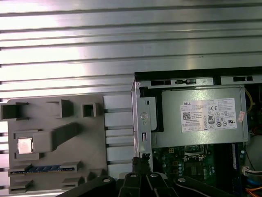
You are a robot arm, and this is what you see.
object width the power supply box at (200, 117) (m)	0.076
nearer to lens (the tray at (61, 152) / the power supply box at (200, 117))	power supply box
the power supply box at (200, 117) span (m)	0.112
